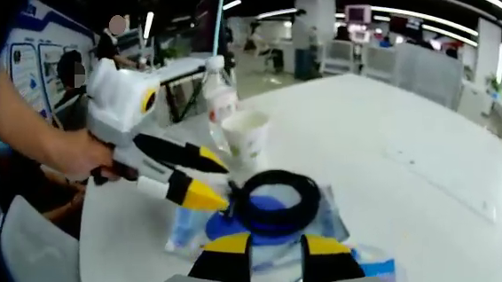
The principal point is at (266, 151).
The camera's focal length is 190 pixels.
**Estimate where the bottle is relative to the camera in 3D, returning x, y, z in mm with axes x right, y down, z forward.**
(-88, -95, 297)

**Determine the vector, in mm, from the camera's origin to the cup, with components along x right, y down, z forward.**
(-41, -22, 258)

